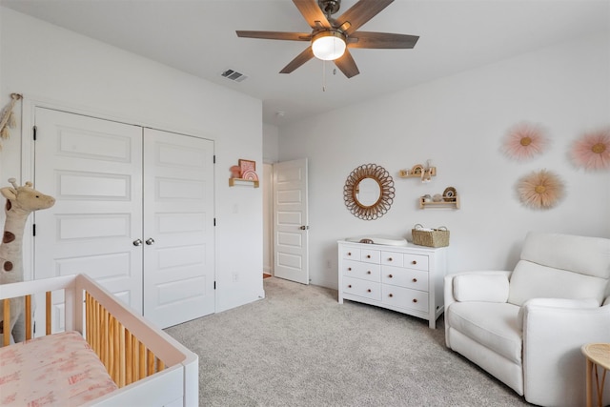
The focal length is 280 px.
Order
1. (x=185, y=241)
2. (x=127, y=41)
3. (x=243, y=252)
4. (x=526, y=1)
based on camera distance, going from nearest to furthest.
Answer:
1. (x=526, y=1)
2. (x=127, y=41)
3. (x=185, y=241)
4. (x=243, y=252)

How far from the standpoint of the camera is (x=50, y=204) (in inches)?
69.7

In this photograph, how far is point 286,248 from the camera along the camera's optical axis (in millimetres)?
4449

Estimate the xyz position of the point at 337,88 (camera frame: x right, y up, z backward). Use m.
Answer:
(0.38, 1.35, -3.22)

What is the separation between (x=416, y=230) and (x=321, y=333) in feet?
4.64

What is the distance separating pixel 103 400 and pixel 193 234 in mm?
2483

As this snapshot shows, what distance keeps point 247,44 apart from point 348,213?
2.34m

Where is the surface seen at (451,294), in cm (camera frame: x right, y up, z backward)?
(119, -74, -225)

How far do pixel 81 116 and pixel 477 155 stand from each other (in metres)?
3.60

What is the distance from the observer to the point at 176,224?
2.78 m

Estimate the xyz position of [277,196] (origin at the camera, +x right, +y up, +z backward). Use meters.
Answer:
(-0.45, 0.11, -4.55)

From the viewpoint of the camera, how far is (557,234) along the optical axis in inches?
88.1

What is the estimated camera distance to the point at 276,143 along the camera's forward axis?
4.70 meters

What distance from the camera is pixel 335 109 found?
392cm

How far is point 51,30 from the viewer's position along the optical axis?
6.89 feet

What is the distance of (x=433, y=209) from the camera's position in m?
3.07

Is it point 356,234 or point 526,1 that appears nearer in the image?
point 526,1

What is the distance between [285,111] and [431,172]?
2.17 meters

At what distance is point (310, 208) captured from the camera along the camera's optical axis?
13.9 feet

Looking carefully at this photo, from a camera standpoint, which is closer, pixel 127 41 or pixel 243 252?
pixel 127 41

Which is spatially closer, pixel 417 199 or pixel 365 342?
pixel 365 342

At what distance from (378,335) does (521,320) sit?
115cm

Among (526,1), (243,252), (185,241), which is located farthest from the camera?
(243,252)
